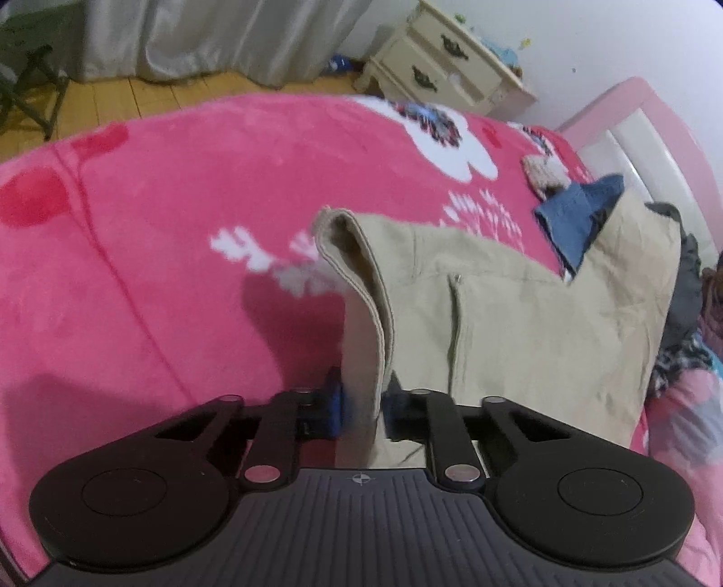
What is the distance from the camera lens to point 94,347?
0.11 meters

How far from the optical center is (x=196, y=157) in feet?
0.60

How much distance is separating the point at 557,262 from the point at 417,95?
1.00 m

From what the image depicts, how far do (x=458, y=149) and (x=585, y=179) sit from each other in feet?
2.85

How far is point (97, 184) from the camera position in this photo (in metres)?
0.14

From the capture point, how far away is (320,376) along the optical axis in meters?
0.17

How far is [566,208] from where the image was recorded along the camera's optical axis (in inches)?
20.13

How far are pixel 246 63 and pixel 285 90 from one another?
18.6 centimetres

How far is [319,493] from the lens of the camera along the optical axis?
0.06 meters

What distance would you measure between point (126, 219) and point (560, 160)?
1.07 m

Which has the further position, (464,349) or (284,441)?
(464,349)

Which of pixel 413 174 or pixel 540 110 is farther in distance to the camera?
pixel 540 110

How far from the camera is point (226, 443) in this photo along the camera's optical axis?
72mm

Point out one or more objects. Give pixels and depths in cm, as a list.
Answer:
- khaki trousers (520, 325): 23.5 cm
- pink bed blanket (181, 203): 16.6 cm
- cream nightstand (443, 59): 100.4 cm

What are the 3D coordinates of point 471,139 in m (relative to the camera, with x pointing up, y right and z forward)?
(0.231, 0.160, 0.445)

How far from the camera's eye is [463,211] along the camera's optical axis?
0.33m

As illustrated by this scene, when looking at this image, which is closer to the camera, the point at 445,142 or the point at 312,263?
the point at 312,263

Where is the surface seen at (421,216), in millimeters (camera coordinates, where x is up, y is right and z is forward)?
(67, 50, 280)
